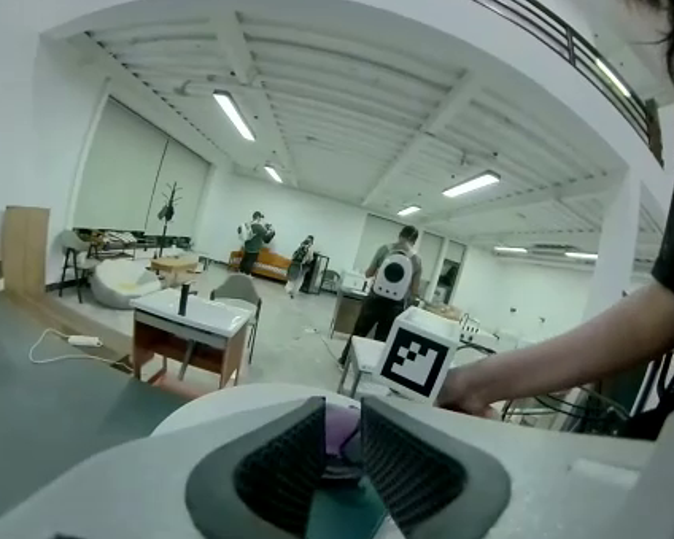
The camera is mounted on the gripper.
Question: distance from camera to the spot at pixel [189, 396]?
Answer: 52.4 in

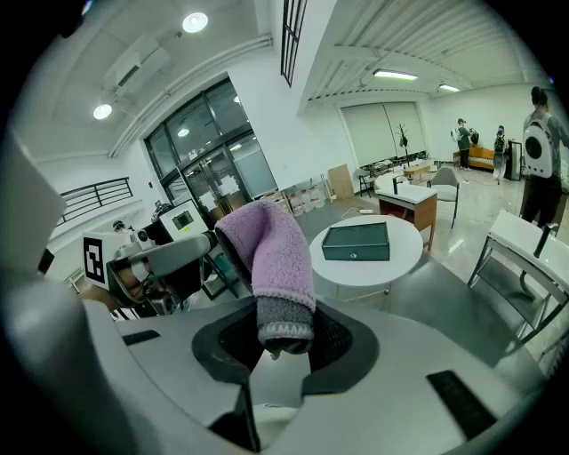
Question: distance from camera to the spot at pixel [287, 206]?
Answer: 123.6 in

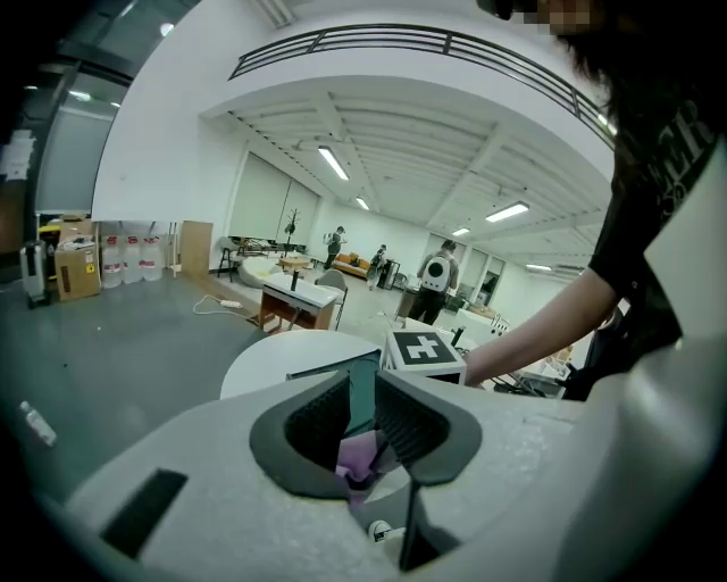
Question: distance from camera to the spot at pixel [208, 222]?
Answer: 92.0 in

